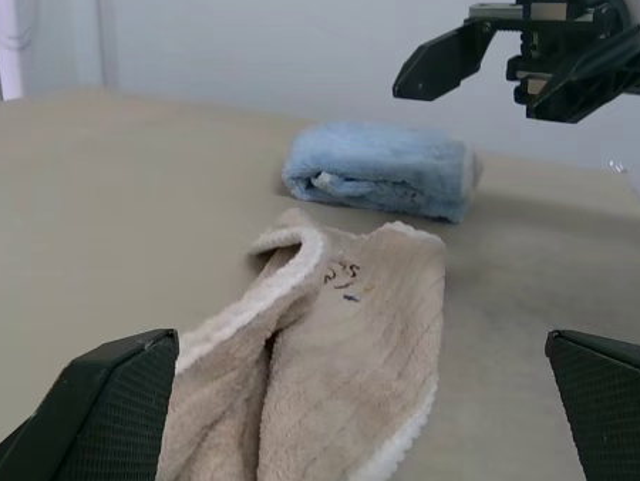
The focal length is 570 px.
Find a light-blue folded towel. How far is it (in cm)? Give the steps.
Position in the image: (379, 171)
Edges: (289, 154), (477, 182)
Size in the image = sqrt((477 - 289)**2 + (182 - 154)**2) = 190 px
True size ~ 15.2 cm
Distance from the camera = focal length * true size / size in the image = 570 * 15.2 / 190 = 45.6 cm
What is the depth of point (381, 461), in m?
0.204
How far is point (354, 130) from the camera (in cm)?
47.5
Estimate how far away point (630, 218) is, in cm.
49.1
